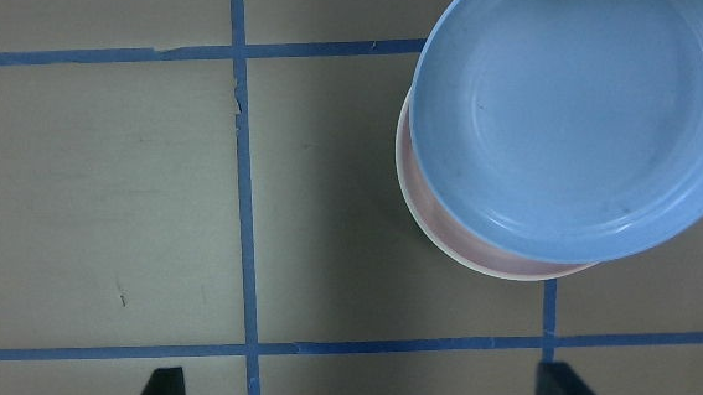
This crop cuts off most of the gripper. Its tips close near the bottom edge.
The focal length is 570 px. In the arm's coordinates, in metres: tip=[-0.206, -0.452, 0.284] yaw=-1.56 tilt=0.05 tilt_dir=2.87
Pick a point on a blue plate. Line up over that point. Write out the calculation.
Blue plate: pixel (558, 92)
Going straight down, the gripper lands at: (333, 186)
Offset right in the image ≈ 0.148 m
Offset up in the image ≈ 0.073 m
Image right, in the arm's axes = (cos(yaw), sin(yaw)) = (cos(-1.56), sin(-1.56)) = (0.011, -1.000)
Image up, in the arm's axes = (-sin(yaw), cos(yaw)) = (1.000, 0.011)
Move = offset right * image right + offset up * image up = 0.148 * (0.011, -1.000) + 0.073 * (1.000, 0.011) = (0.075, -0.147) m
Target = tip + move = (-0.206, -0.452) + (0.075, -0.147) = (-0.131, -0.599) m
Distance to move = sqrt(0.075^2 + (-0.147)^2) = 0.165 m
Already lined up (within 0.02 m)? 0.165 >= 0.02, so no
